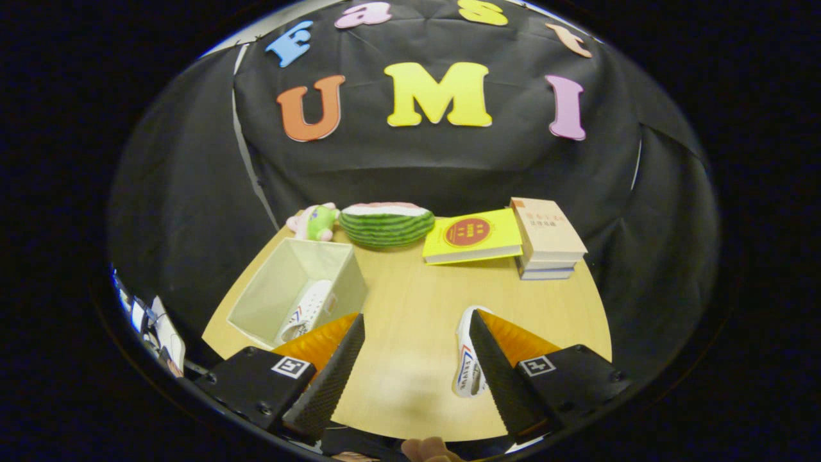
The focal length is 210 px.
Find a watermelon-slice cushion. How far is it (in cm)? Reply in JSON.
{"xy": [386, 224], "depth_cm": 54.9}
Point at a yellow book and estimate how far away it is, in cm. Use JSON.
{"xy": [474, 236], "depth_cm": 54.4}
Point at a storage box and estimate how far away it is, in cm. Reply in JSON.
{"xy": [269, 282], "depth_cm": 37.4}
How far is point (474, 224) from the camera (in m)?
0.582
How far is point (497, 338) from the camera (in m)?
0.100
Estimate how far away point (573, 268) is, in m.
0.442
